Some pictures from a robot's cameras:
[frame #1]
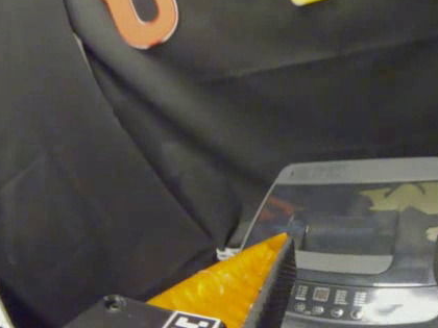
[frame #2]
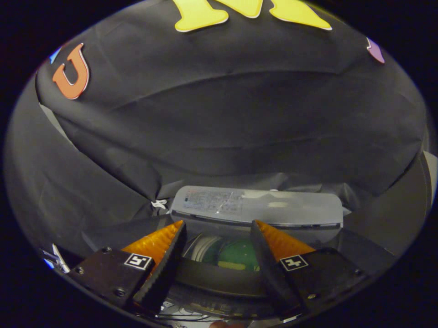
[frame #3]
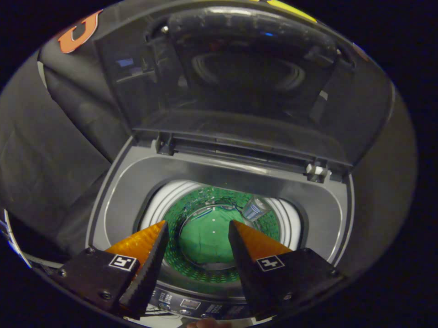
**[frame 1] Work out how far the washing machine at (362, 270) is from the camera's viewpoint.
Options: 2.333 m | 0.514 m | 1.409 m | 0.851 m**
0.514 m

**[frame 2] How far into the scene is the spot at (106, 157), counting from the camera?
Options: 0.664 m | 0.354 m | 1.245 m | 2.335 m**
0.664 m

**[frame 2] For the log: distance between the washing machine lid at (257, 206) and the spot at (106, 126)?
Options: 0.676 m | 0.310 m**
0.676 m

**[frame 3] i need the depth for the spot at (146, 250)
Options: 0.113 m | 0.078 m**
0.078 m

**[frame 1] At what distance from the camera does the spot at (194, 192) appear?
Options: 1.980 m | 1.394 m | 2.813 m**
1.394 m

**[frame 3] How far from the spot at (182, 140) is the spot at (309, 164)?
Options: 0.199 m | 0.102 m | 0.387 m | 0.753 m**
0.199 m

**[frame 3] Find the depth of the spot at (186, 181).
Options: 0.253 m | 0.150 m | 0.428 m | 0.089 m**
0.253 m

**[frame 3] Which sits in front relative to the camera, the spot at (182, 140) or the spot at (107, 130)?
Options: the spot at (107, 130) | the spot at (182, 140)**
the spot at (182, 140)

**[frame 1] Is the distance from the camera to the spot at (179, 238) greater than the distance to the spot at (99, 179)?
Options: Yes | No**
Yes

